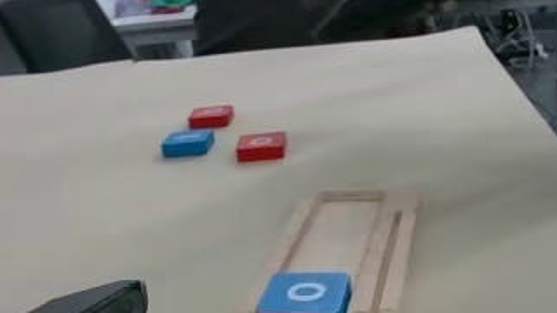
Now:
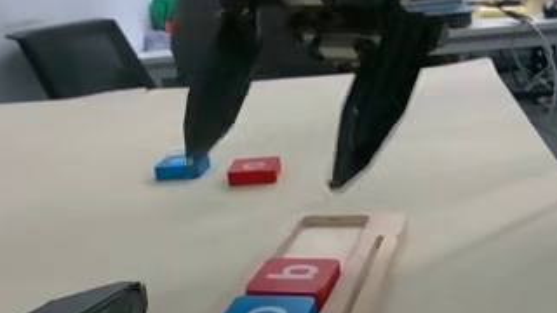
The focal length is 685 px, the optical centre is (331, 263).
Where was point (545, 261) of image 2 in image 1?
[554, 233]
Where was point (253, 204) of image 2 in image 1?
[265, 180]
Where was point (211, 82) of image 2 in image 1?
moved
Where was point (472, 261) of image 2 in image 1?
[486, 234]
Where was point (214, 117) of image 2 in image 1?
moved
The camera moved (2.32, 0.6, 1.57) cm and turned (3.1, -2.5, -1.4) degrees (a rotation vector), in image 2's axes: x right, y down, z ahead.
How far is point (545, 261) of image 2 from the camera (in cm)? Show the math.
Same point in image 1: (554, 233)
Lens distortion: small
Without the rotation = (554, 233) rotated by (-3.1, 2.5, 1.4) degrees = (588, 276)
Parallax in x = 588 - 545 = 43 px
Pixels from centre = 588 - 331 = 257 px
Depth = (focal length * move right - pixels from centre * move ahead) / parallax = (685 * 2.32 - 257 * 1.57) / 43 = (1589.2 - 403.49) / 43 = 1185.71 / 43 = 27.6 cm
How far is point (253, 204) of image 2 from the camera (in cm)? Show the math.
Same point in image 1: (265, 180)
Lens distortion: small
Without the rotation = (265, 180) rotated by (-3.1, 2.5, 1.4) degrees = (297, 216)
Parallax in x = 297 - 253 = 44 px
Pixels from centre = 297 - 331 = -34 px
Depth = (focal length * move right - pixels from centre * move ahead) / parallax = (685 * 2.32 - (-34) * 1.57) / 44 = (1589.2 - (-53.38)) / 44 = 1642.58 / 44 = 37.3 cm
